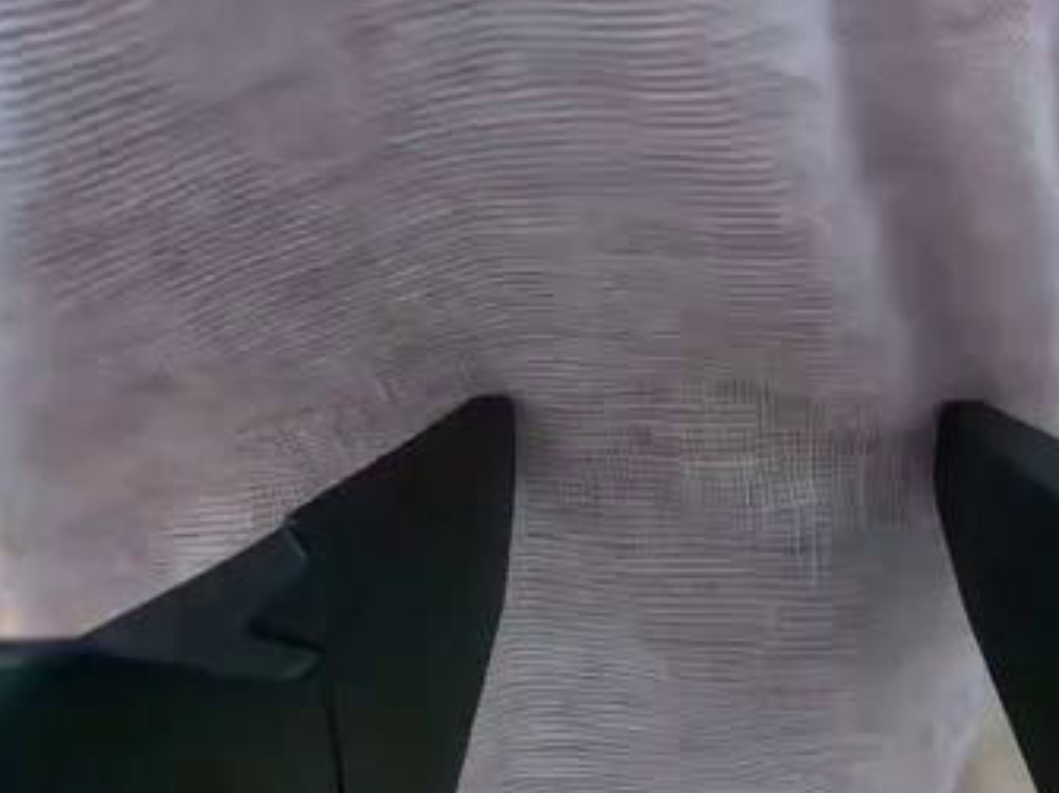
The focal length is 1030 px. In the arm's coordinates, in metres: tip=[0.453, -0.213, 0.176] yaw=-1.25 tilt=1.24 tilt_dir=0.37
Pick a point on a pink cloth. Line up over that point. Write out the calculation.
Pink cloth: at (693, 266)
Spot straight below the gripper: (737, 497)
Error right in the image ≈ -0.003 m
Error up in the image ≈ 0.011 m
Image right, in the arm's axes = (cos(yaw), sin(yaw)) = (cos(-1.25), sin(-1.25)) = (0.315, -0.949)
Image up, in the arm's axes = (-sin(yaw), cos(yaw)) = (0.949, 0.315)
Move = error right × image right + error up × image up = -0.003 × (0.315, -0.949) + 0.011 × (0.949, 0.315) = (0.009, 0.006) m
New position = tip + move = (0.453, -0.213) + (0.009, 0.006) = (0.462, -0.207) m
Length of the move = √(0.009² + 0.006²) = 0.011 m
Already lined up (within 0.02 m)? 0.011 < 0.02, so yes
